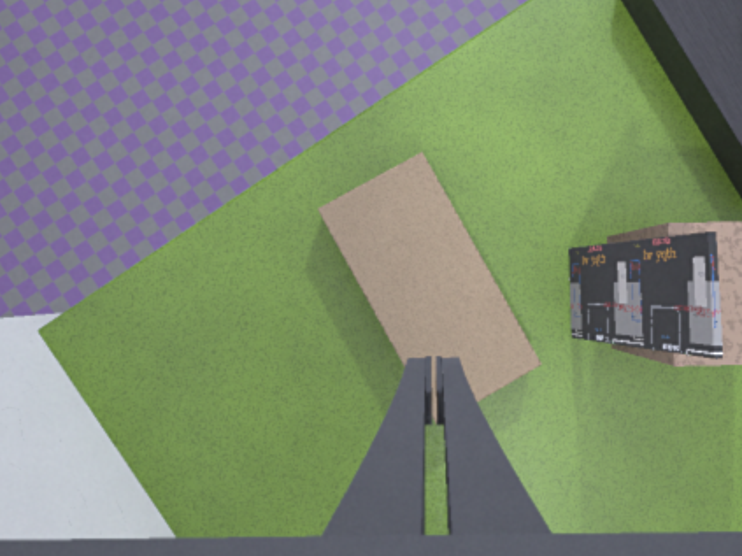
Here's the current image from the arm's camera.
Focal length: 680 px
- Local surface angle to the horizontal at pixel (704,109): 90 degrees
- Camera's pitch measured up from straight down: 1 degree
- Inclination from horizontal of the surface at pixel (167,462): 0 degrees
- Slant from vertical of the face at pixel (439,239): 90 degrees
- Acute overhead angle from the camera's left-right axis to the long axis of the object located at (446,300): 61 degrees
